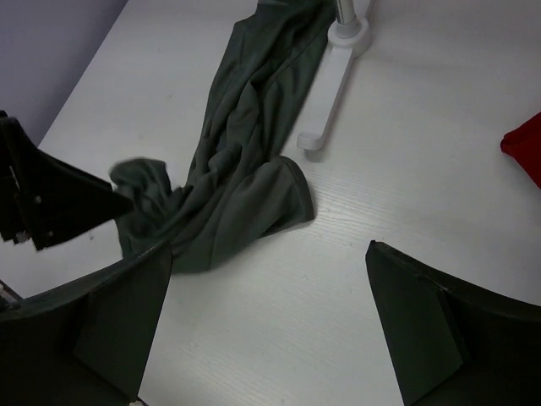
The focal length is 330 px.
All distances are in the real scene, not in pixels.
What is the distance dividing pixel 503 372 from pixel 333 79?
43.6cm

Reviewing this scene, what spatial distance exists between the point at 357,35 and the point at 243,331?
16.17 inches

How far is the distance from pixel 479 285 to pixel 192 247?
1.059 feet

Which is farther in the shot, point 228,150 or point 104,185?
point 228,150

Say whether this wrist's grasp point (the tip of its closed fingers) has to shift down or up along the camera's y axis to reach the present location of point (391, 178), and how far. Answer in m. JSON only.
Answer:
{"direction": "up", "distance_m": 0.048}

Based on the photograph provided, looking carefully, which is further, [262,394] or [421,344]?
[262,394]

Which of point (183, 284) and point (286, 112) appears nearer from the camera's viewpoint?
point (183, 284)

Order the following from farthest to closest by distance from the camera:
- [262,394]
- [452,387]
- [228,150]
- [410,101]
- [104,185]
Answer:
[228,150]
[410,101]
[262,394]
[104,185]
[452,387]

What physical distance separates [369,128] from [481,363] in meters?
0.387

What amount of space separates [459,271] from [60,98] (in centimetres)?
82.7

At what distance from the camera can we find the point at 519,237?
1.049 feet

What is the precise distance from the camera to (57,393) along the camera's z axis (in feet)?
0.238

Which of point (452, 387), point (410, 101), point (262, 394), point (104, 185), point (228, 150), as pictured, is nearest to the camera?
point (452, 387)

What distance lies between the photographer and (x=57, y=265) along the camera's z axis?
54.2 centimetres

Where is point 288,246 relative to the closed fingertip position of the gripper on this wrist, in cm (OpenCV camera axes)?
(2.6, 3.4, 25.7)

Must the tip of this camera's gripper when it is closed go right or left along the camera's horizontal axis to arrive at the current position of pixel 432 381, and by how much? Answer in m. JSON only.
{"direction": "right", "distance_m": 0.044}

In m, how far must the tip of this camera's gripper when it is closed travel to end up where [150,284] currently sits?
0.052

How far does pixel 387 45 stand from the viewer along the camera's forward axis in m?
0.459

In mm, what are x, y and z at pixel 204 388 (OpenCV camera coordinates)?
(-73, 215, 381)

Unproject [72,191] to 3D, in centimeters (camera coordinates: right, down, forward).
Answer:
(-16.0, -0.8, 27.1)

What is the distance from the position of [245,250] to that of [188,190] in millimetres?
123

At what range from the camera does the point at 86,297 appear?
8.4cm

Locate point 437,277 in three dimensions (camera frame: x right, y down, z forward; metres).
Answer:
(0.050, 0.022, 0.097)

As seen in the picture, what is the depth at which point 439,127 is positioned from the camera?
389 millimetres

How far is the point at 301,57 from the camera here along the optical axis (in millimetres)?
498

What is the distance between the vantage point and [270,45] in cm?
49.8

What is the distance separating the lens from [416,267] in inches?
4.12
